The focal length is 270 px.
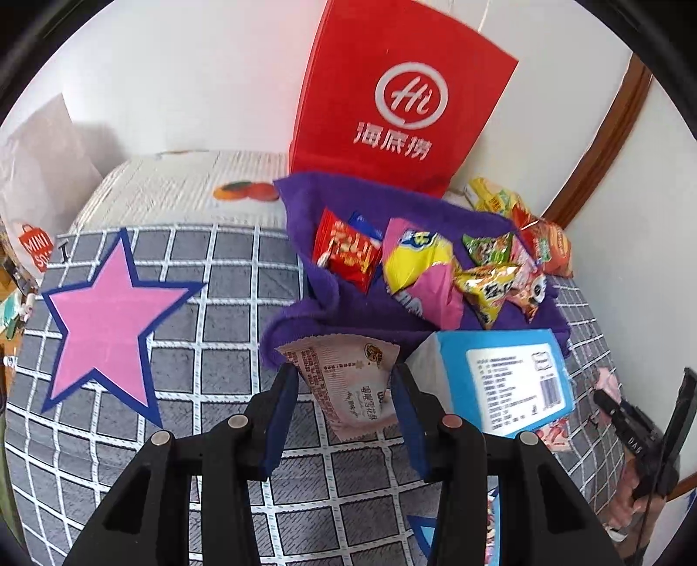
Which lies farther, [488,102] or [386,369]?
[488,102]

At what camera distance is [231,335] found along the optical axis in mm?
186

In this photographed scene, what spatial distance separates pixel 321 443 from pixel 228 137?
16.21 inches

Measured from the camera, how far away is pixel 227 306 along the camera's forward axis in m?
0.197

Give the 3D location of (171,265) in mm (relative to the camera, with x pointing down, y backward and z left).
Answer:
(-33, -201, 153)

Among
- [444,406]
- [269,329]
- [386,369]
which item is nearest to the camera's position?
[386,369]

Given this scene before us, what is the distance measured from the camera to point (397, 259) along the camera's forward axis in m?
0.221

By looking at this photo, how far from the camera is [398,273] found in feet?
0.716

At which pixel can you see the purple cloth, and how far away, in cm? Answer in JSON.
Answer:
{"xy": [314, 304], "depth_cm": 17.1}

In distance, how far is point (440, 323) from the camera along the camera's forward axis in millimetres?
203

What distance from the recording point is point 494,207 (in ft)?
1.270

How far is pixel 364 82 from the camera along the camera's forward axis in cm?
20.7

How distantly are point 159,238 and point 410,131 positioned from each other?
11.64 inches

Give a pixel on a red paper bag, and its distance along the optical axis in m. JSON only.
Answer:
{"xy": [400, 100], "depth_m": 0.226}

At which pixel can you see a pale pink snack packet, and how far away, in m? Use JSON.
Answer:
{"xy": [348, 382], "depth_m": 0.108}

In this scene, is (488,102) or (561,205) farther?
(561,205)

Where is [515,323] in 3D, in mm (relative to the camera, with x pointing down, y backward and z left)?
(25, -278, -209)

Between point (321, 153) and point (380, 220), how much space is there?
0.108 m

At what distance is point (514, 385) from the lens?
0.516 feet

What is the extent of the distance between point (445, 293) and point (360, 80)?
0.753 ft
